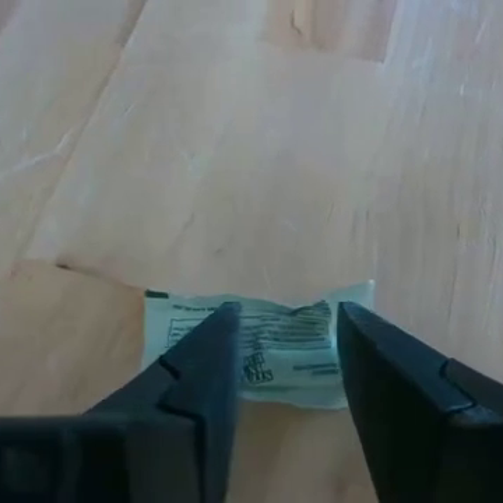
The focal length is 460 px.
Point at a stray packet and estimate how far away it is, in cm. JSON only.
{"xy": [291, 375], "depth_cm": 10.4}
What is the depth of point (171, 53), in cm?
15.3
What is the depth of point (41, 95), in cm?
14.8
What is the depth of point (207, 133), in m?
0.140
